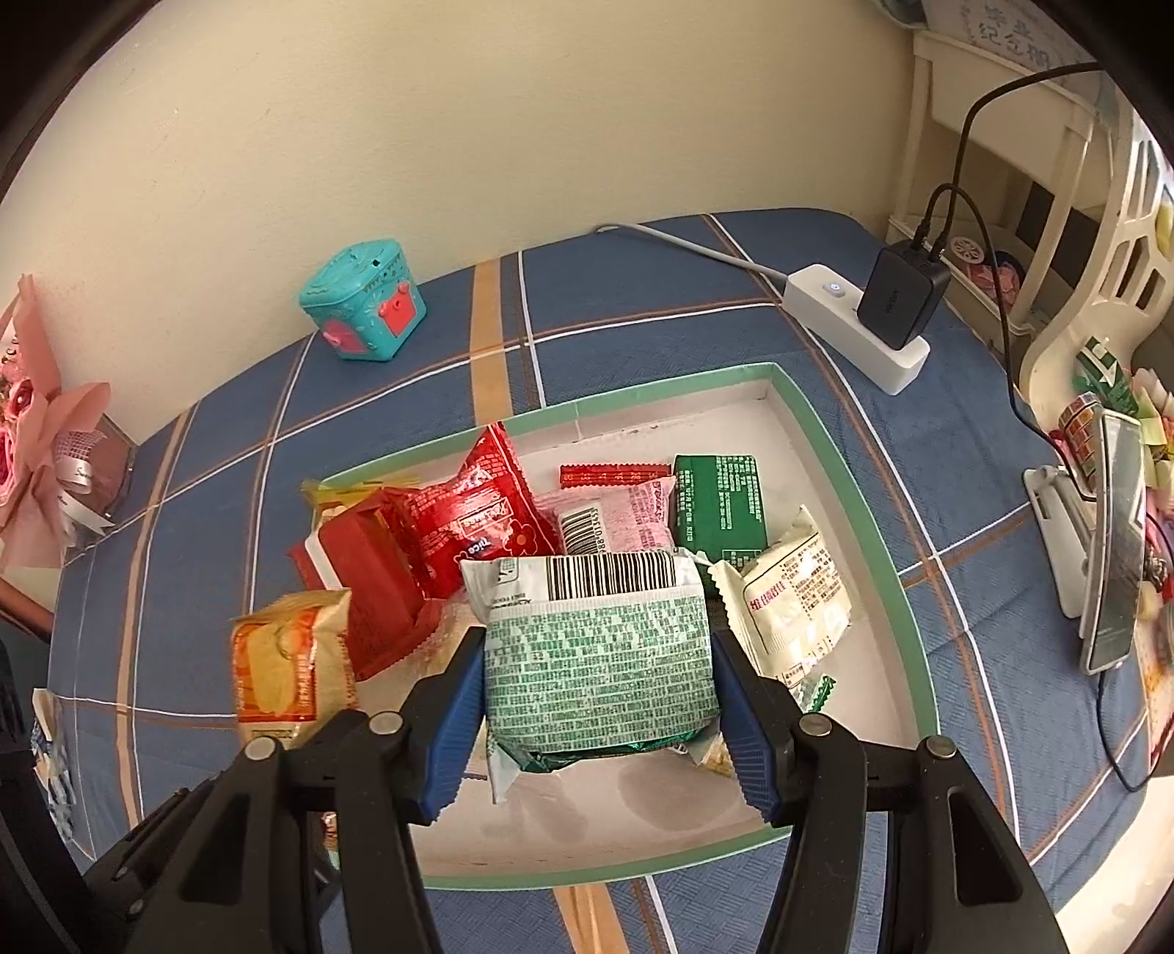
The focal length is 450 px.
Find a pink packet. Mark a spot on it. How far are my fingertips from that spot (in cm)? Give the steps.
Where the fingertips would meet: pixel (598, 641), depth ≈ 12.9 cm
Pink packet: pixel (593, 518), depth ≈ 18.7 cm
Forward = object depth - fingertip depth = 18.7 - 12.9 = 5.8 cm
Right of the fingertips ≈ -0.2 cm
Down from the fingertips ≈ -3.6 cm
Distance = √(forward² + right² + down²) = √(5.8² + (-0.2)² + (-3.6)²) = 6.8 cm
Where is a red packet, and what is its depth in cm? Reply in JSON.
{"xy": [352, 551], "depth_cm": 17.0}
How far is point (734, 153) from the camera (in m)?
0.32
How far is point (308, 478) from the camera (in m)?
0.28
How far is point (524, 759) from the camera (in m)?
0.10
